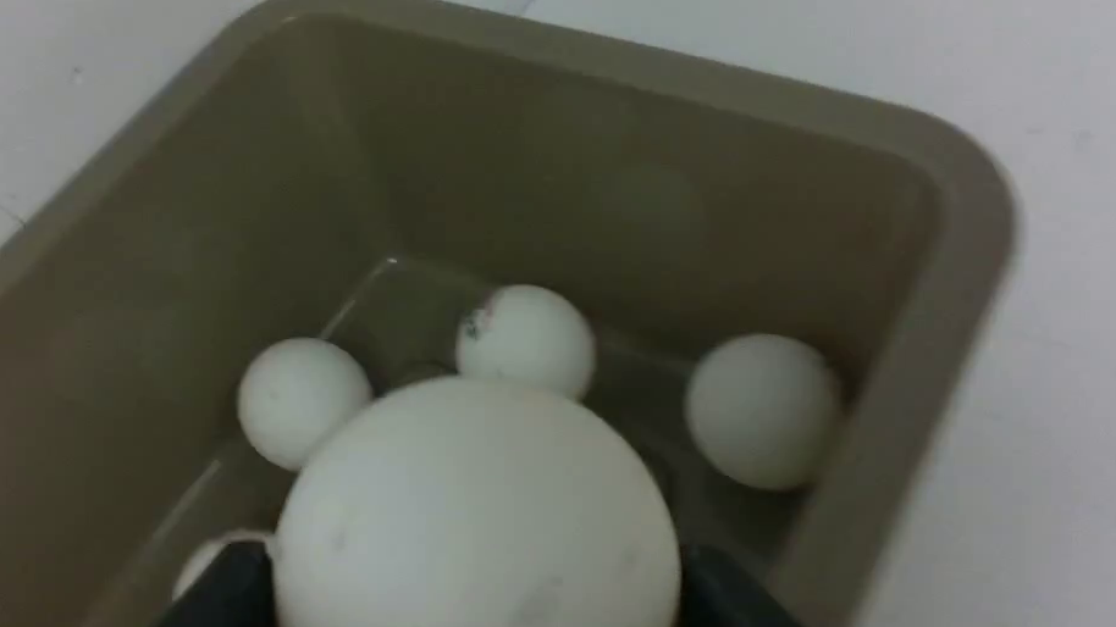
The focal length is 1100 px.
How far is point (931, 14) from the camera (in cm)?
39.6
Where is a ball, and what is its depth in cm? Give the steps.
Position in the image: (475, 575)
Opposite edges: (275, 577), (679, 577)
Apparent size = 679 - 275 = 404 px
Actual size ~ 3.9 cm
Depth = focal length * actual size / apparent size = 1100 * 3.9 / 404 = 10.6 cm
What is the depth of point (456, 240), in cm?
32.1
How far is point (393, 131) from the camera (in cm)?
30.4
